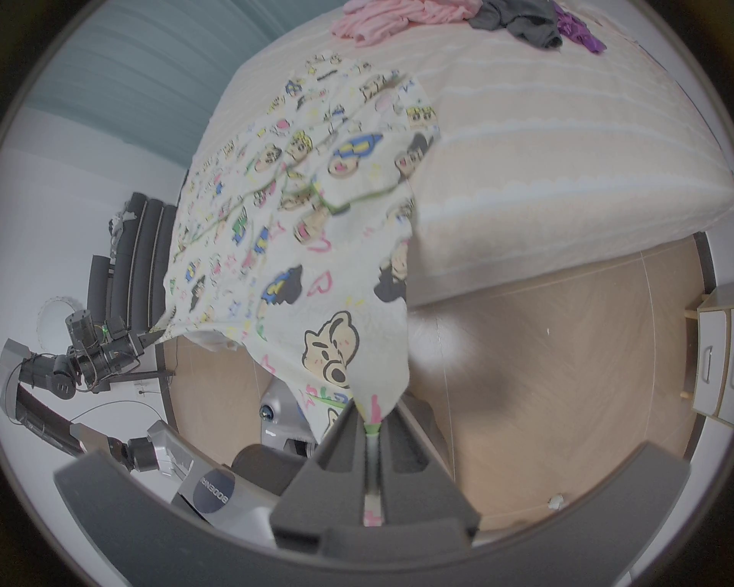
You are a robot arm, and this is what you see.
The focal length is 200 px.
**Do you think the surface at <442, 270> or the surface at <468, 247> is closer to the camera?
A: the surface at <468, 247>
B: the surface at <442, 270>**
A: the surface at <468, 247>

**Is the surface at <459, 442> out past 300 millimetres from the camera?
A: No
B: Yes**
B: Yes

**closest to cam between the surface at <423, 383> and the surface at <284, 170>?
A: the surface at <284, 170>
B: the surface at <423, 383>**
A: the surface at <284, 170>

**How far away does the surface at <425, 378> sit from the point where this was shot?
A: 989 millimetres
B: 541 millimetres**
B: 541 millimetres

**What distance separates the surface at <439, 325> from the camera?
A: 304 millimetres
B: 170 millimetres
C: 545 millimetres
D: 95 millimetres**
C: 545 millimetres

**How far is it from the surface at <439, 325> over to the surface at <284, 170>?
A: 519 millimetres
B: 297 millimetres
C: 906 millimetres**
A: 519 millimetres

